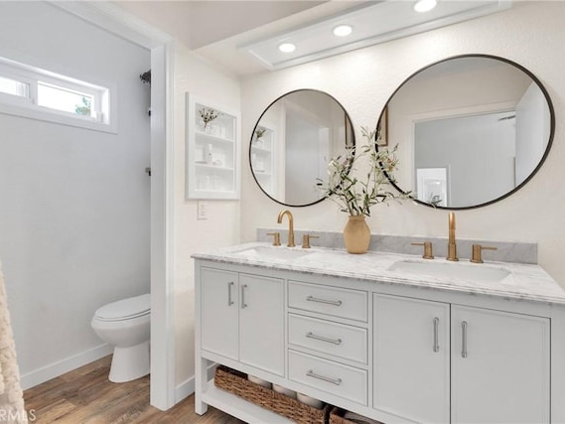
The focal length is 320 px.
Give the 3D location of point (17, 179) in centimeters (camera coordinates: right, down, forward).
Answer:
(-170, -21, 209)

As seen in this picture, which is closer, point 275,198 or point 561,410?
point 561,410

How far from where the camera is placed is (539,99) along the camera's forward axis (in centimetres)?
154

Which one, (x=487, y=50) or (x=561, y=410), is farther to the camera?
(x=487, y=50)

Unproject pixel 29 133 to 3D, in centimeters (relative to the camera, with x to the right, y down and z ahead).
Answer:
(-166, -51, 213)

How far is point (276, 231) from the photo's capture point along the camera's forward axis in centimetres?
227

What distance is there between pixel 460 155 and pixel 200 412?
201 centimetres

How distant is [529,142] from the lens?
5.10 feet

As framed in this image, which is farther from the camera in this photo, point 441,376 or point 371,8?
point 371,8

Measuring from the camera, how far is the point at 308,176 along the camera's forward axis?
2.18 m

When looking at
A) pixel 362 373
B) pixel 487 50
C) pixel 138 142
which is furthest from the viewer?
pixel 138 142

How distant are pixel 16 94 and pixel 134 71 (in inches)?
35.0

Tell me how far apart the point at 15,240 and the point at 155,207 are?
38.7 inches

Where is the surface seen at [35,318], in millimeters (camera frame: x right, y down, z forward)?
(-1649, 709, 2174)

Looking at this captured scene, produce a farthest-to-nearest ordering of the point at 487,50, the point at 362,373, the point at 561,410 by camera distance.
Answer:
the point at 487,50
the point at 362,373
the point at 561,410

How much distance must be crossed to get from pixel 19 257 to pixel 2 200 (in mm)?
379

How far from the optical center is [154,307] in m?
1.96

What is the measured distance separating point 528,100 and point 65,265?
9.84 feet

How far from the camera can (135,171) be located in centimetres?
279

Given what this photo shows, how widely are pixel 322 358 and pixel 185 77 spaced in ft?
5.83

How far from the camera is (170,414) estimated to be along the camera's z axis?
185 centimetres

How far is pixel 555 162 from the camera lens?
151 centimetres

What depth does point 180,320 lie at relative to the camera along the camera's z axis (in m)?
2.02
